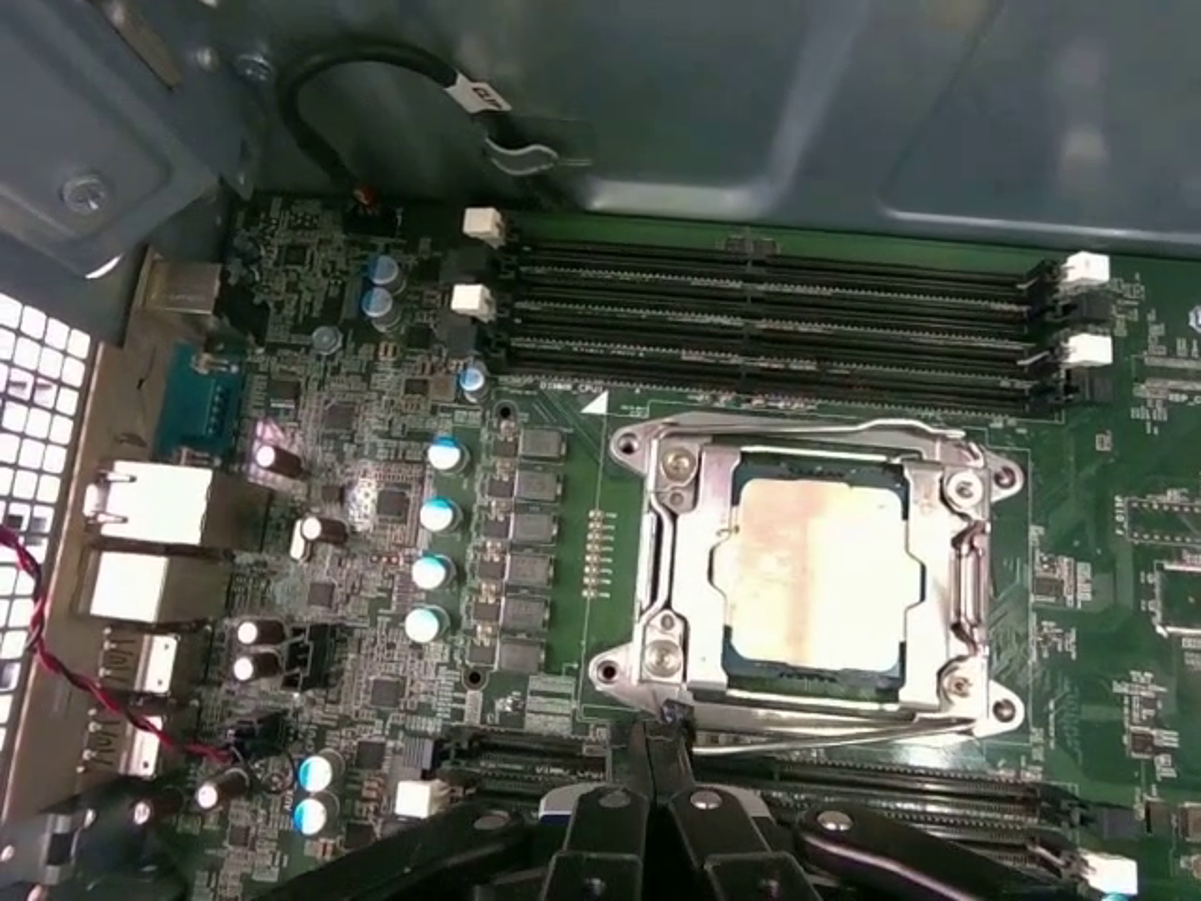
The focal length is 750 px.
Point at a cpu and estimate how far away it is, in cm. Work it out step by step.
Location: (820, 573)
Edge pixels: (712, 563), (919, 584)
Apparent size = sqrt((919 - 712)^2 + (584 - 563)^2) = 208 px
Real size ≈ 4.9 cm
Distance = focal length * real size / apparent size = 750 * 4.9 / 208 = 17.7 cm
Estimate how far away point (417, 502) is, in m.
0.189
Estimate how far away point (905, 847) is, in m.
0.099
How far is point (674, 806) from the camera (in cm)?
10.8
